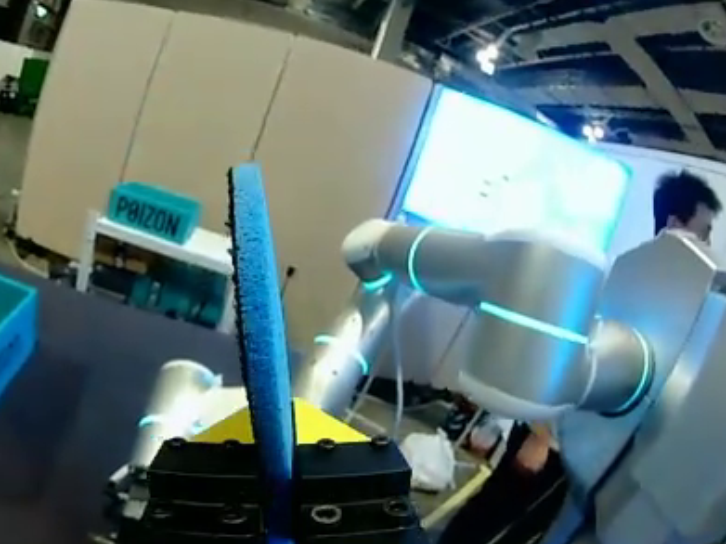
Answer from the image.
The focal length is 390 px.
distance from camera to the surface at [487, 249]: 40.4cm.
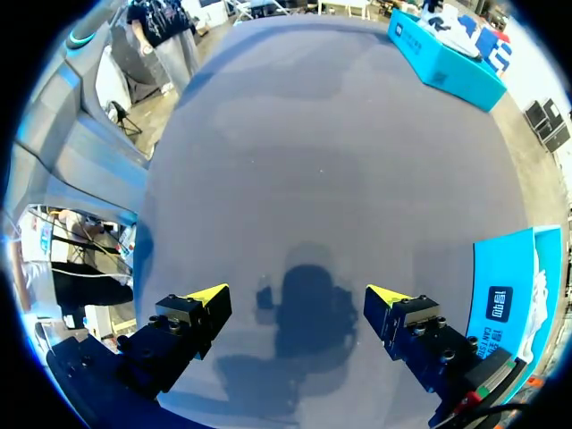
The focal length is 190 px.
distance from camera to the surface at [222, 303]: 9.5cm.
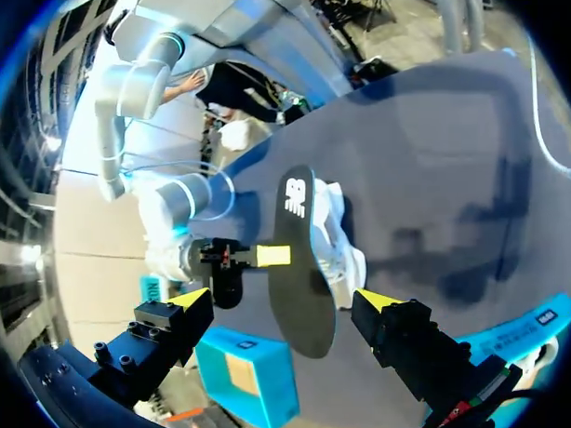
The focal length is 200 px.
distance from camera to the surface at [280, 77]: 72.2cm.
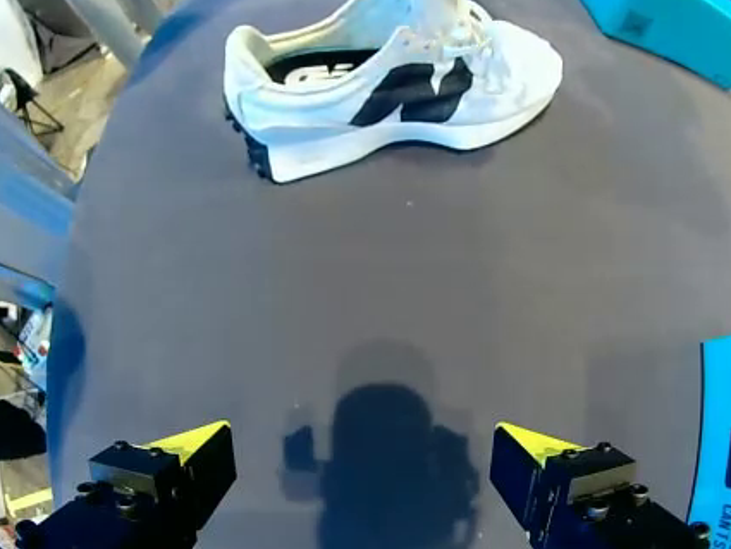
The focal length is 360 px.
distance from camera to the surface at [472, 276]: 25.6cm.
